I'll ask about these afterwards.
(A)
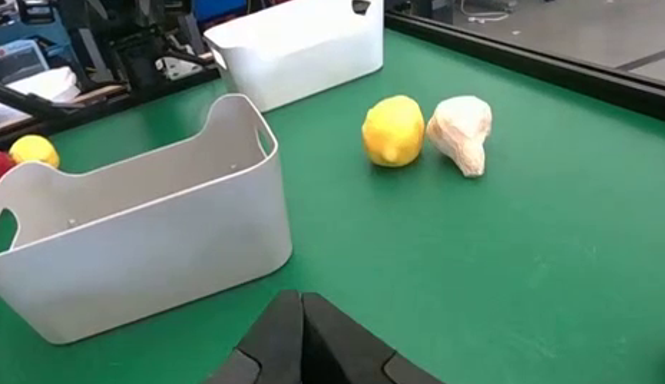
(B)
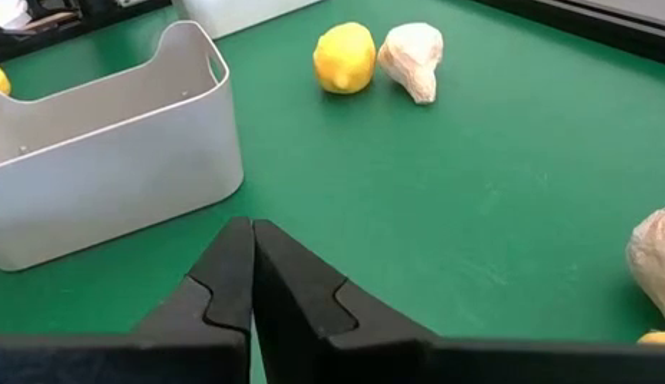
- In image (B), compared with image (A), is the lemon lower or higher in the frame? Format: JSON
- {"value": "higher"}
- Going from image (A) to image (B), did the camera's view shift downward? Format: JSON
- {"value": "yes"}
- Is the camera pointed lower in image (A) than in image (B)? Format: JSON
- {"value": "no"}
